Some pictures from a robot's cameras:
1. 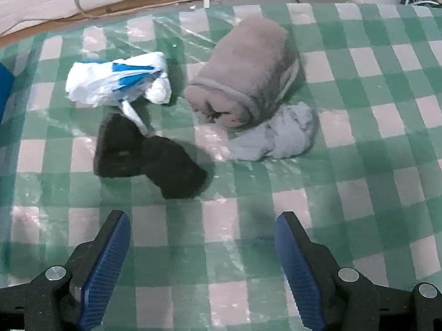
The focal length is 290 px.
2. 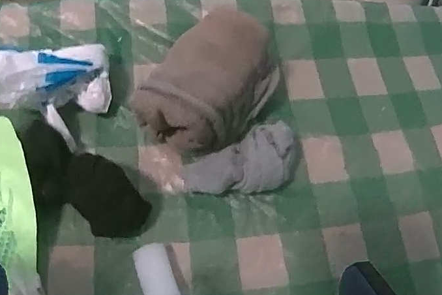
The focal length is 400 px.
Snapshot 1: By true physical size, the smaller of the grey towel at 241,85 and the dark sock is the dark sock.
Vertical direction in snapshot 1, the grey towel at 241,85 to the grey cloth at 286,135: down.
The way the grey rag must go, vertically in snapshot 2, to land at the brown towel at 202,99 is up.
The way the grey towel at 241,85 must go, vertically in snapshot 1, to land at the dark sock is down.
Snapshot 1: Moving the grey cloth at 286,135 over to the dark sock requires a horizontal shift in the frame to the left.
